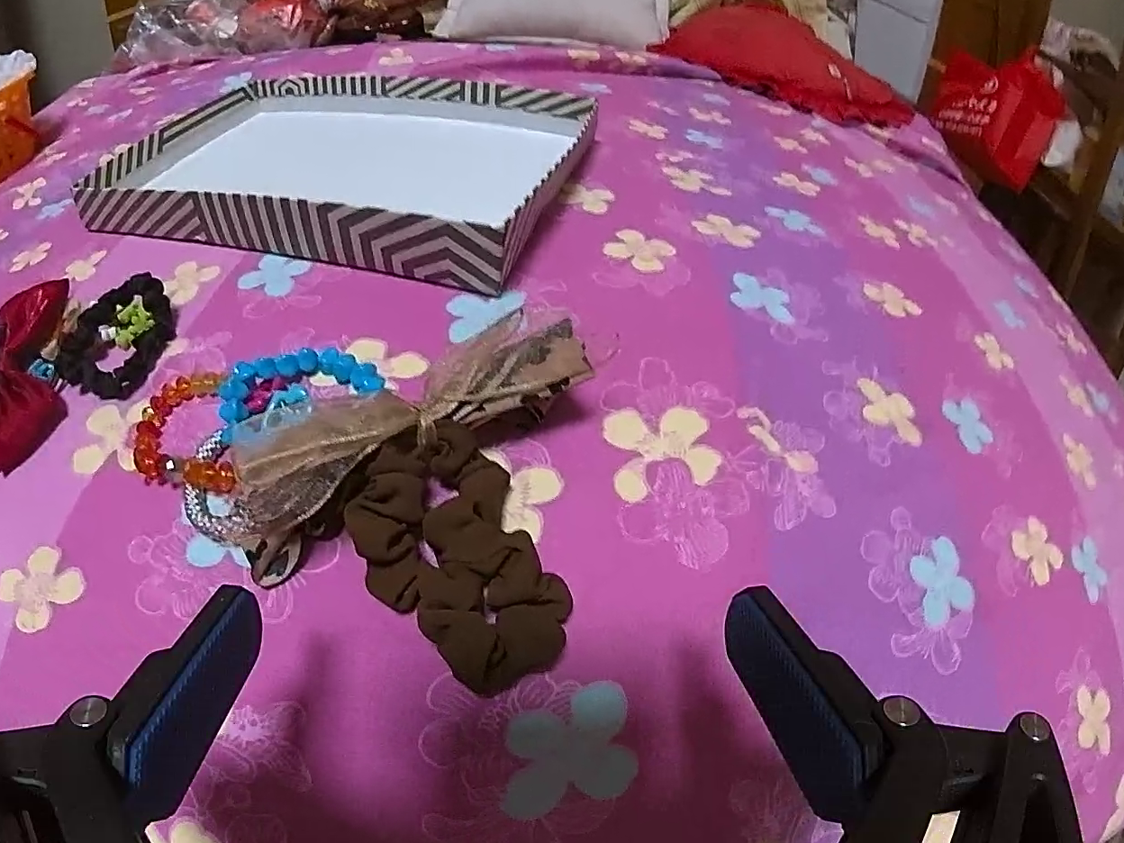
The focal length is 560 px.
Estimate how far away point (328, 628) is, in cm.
15.1
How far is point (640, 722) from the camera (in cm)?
13.4
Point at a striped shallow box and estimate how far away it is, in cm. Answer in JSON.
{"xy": [422, 248], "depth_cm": 23.9}
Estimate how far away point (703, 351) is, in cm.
23.0
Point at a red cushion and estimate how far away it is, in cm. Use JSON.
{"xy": [752, 44], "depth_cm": 59.3}
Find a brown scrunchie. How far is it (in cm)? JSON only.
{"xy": [487, 573], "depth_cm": 14.7}
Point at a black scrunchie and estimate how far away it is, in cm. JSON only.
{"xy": [77, 366], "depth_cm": 20.7}
